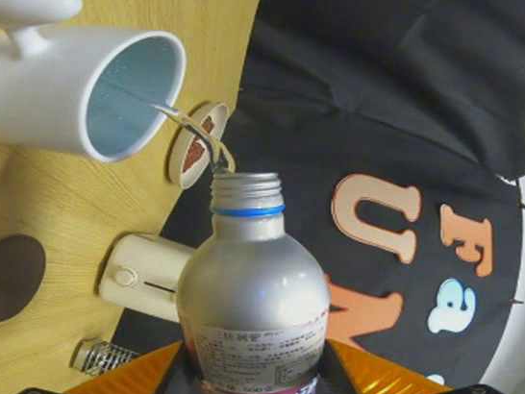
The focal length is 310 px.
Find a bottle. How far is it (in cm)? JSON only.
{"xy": [250, 290], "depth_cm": 10.4}
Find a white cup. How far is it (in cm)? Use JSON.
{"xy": [32, 93], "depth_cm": 9.3}
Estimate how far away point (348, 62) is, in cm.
69.3
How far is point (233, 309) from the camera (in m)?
0.104
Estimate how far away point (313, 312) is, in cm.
11.2
